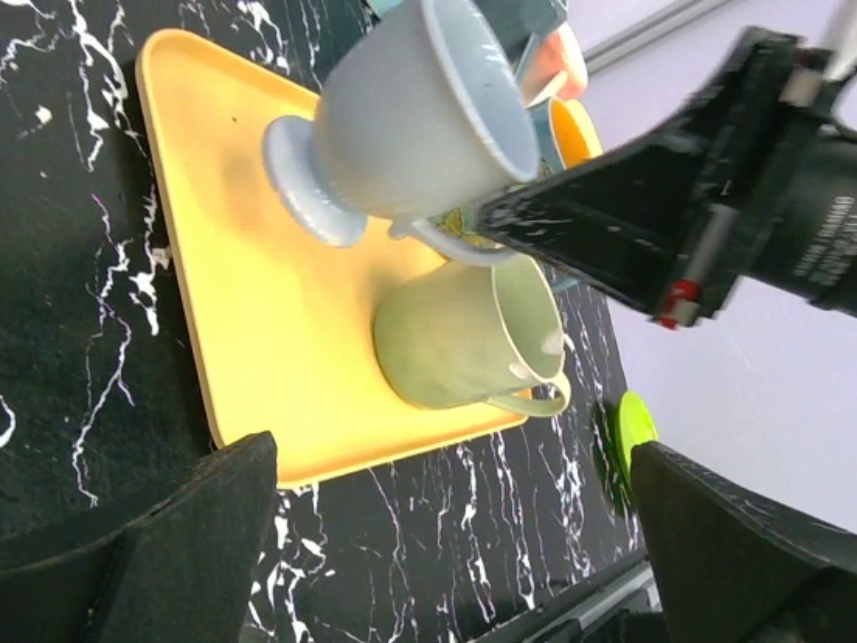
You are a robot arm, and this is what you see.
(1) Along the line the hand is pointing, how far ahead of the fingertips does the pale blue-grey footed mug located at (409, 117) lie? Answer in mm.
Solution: 131 mm
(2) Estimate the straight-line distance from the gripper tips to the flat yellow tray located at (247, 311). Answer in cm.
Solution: 17.9 cm
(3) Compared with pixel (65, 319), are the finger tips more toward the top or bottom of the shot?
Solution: bottom
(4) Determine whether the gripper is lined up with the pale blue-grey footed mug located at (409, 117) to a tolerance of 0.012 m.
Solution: nope
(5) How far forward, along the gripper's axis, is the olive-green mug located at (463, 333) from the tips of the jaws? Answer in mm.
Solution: 141 mm
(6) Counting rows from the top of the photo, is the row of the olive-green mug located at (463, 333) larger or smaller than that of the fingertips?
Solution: smaller
